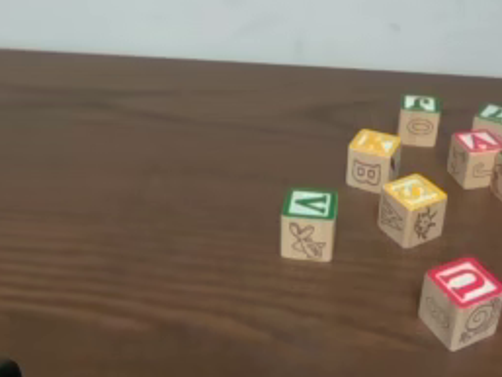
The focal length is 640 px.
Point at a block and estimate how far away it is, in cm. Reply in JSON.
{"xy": [463, 290], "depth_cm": 31.4}
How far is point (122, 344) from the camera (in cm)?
31.6
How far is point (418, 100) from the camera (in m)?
0.496
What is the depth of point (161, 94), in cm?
55.7
